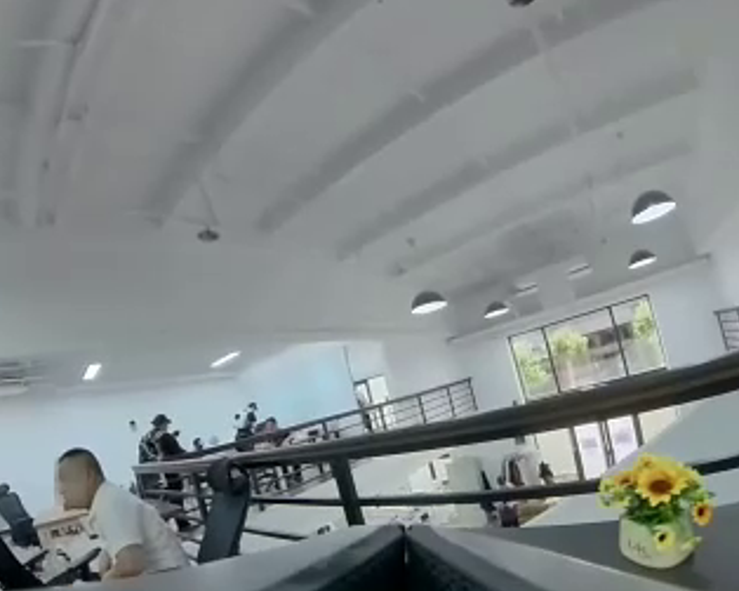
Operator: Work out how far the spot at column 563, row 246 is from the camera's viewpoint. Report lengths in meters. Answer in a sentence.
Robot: Its depth is about 6.04 m.
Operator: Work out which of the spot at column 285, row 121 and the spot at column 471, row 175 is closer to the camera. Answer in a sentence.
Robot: Pretty sure it's the spot at column 285, row 121.
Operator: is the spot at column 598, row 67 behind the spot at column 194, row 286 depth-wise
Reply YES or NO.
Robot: NO
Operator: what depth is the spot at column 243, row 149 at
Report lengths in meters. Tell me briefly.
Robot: Roughly 3.62 m.
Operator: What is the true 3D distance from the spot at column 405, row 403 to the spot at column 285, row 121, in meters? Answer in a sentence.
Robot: I'd say 4.57 m.
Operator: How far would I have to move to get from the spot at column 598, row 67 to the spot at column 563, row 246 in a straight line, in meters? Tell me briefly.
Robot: About 3.54 m apart.
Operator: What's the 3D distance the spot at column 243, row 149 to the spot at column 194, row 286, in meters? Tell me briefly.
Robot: Close to 2.24 m.
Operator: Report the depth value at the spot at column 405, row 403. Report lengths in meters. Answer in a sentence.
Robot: It's roughly 5.87 m from the lens.
